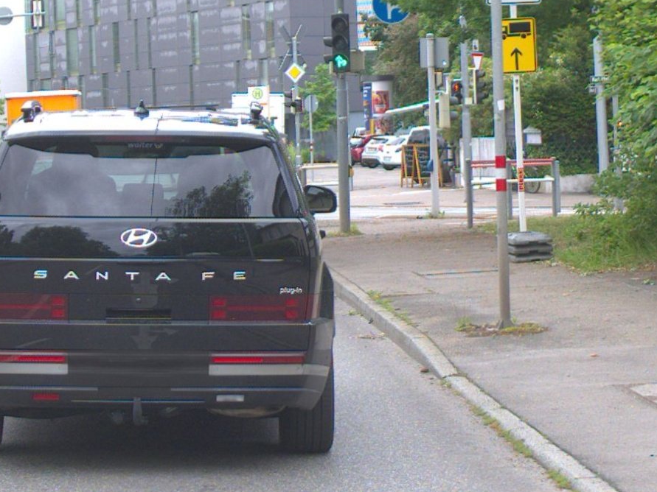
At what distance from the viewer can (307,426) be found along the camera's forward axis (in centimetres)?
1161

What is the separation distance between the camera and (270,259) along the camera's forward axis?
1117cm

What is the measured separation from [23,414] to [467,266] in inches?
648

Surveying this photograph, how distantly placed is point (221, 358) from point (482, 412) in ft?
12.5

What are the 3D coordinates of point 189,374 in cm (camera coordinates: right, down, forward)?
(-62, 57, 1119)

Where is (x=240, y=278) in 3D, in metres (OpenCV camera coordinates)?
(-0.39, 0.15, 11.18)

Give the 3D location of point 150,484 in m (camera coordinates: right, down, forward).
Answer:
(-0.82, 1.08, 11.58)

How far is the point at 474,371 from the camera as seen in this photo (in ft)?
54.8

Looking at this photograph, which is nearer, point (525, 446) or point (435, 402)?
point (525, 446)

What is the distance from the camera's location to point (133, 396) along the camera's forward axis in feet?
36.8

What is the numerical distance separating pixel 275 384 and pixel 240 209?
788 millimetres

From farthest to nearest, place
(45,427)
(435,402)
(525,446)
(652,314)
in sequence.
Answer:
(652,314) → (435,402) → (525,446) → (45,427)

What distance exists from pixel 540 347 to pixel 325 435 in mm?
6095

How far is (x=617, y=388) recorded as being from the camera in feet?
50.2

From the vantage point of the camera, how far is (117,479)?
1164 cm

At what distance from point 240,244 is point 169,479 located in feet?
4.05

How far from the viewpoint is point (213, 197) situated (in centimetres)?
1338

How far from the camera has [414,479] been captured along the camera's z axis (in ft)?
39.4

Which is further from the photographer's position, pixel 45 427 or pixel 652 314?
pixel 652 314

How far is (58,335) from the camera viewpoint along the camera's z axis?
36.6 ft

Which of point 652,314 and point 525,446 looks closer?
point 525,446

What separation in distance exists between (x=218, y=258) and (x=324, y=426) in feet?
3.35

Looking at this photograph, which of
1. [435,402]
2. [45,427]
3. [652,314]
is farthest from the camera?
[652,314]
